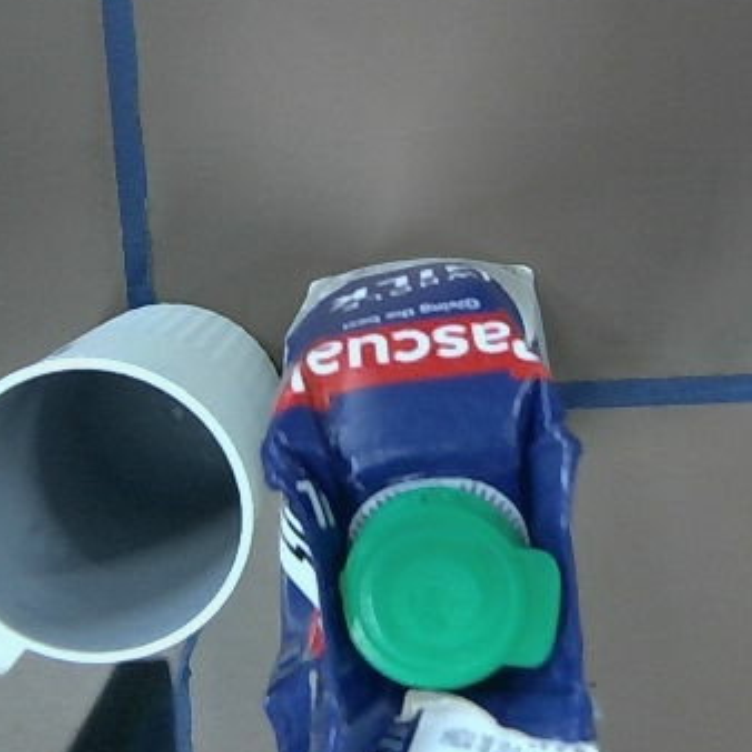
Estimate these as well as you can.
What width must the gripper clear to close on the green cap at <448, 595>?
1.4 inches
